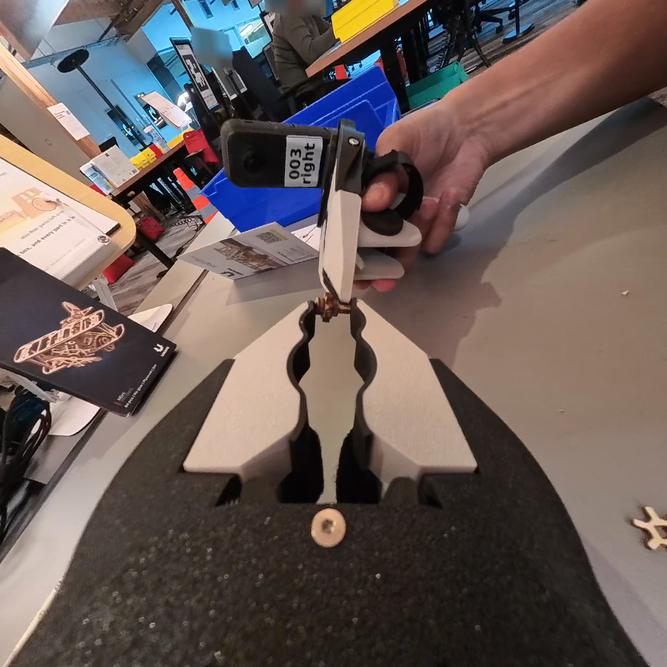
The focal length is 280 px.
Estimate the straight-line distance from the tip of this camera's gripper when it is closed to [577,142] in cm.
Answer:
30.6

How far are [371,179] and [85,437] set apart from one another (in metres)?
0.42

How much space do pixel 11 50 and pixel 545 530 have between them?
7.13m

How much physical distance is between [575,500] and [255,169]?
0.28m

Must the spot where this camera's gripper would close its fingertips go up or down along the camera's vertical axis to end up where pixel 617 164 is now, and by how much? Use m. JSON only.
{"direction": "up", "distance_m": 0.121}

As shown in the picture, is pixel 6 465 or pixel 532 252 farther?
pixel 6 465

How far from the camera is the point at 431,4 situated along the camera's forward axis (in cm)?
117.9

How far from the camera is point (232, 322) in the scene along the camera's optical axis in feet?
1.14

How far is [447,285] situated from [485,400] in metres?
0.10

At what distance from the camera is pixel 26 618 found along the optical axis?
0.21 meters

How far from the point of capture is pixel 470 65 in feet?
8.79

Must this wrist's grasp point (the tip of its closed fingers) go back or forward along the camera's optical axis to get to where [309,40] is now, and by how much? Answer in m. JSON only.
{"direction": "forward", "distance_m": 1.352}

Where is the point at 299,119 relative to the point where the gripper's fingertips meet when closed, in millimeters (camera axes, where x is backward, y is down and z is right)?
(-354, -373, -61)

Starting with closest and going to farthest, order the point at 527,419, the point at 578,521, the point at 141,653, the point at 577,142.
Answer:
the point at 141,653 → the point at 578,521 → the point at 527,419 → the point at 577,142

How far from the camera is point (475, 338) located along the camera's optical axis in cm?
18.6

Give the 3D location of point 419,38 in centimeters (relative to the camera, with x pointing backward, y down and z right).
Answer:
(-256.4, -270.4, 78.8)

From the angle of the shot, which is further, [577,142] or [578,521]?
[577,142]

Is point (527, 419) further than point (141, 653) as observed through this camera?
Yes

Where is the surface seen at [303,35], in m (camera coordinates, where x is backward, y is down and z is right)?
(-1.505, -1.604, -0.163)

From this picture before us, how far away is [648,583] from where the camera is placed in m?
0.10

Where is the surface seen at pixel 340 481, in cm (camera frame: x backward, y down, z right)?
(-16.7, 8.8, 0.4)

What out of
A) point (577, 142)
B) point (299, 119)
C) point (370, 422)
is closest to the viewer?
point (370, 422)

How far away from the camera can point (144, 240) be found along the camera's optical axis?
99.25 inches

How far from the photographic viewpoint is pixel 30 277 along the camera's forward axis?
0.28 m

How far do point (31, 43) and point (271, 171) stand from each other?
6381 mm

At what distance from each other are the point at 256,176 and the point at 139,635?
257mm

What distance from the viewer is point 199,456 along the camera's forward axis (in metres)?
0.07
